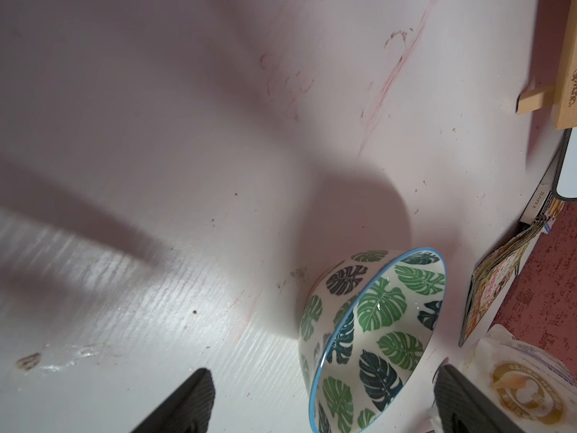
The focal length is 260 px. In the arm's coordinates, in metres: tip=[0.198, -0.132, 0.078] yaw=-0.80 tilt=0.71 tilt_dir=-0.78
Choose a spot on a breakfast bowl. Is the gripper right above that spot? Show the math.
Breakfast bowl: pixel (378, 321)
Going straight down, the gripper lands at: (243, 286)
Offset right in the picture ≈ 0.096 m
Offset up in the picture ≈ -0.069 m
Picture right, in the arm's axes = (cos(yaw), sin(yaw)) = (cos(-0.80), sin(-0.80)) = (0.697, -0.717)
Picture up, in the arm's axes = (-sin(yaw), cos(yaw)) = (0.717, 0.697)
Move = offset right × picture right + offset up × picture up = 0.096 × (0.697, -0.717) + (-0.069) × (0.717, 0.697) = (0.017, -0.117) m
Target = tip + move = (0.198, -0.132) + (0.017, -0.117) = (0.215, -0.249) m
Distance to move = √(0.017² + (-0.117)²) = 0.118 m
Lined up (within 0.02 m)? 0.118 ≥ 0.02, so no
